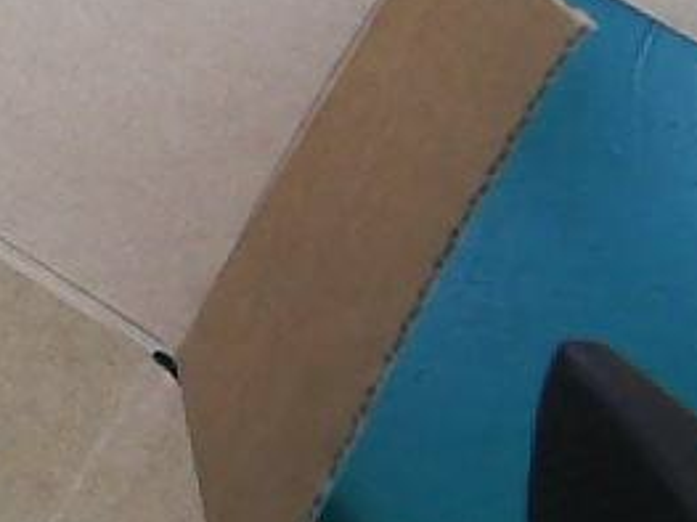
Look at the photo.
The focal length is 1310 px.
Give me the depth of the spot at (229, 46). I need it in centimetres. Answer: 24.0 cm
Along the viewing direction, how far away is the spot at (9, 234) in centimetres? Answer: 25.3 cm
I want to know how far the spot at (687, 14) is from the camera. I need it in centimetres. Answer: 23.3 cm
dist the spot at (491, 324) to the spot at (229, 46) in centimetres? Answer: 7.1 cm
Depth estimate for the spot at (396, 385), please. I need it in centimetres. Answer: 25.9 cm
